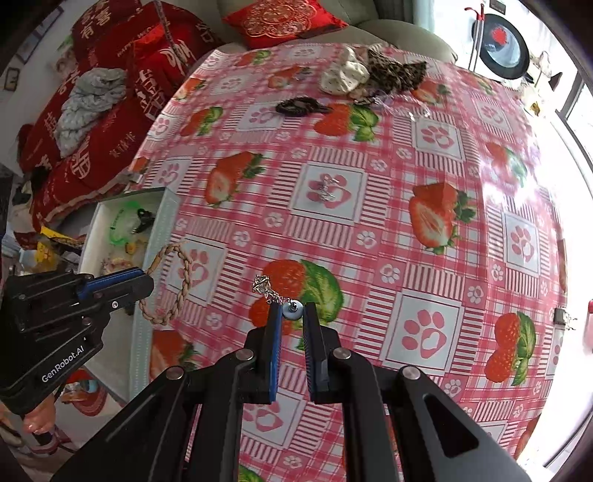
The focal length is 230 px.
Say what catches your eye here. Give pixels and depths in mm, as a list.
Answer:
- blue bead [287,309]: 118 mm

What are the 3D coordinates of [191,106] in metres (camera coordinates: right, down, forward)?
(-0.212, -0.312, 0.378)

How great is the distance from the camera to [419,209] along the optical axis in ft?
0.688

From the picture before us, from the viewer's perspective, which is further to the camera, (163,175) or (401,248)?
(163,175)

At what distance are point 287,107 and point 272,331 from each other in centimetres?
31.5

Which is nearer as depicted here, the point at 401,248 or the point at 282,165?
the point at 401,248

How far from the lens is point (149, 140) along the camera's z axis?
366 millimetres

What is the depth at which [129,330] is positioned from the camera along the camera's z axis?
243 mm

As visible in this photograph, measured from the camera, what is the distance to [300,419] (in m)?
0.177

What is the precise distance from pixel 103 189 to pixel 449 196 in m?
1.673

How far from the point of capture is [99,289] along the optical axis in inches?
4.36

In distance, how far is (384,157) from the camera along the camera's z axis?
0.237 meters

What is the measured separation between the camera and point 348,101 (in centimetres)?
27.8

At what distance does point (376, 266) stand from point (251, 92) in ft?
1.202

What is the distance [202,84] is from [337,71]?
333 millimetres

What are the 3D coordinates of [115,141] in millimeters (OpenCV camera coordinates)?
(-917, -583, 819)

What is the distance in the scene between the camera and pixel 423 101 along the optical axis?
0.252m

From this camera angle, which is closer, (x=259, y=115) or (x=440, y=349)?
(x=440, y=349)
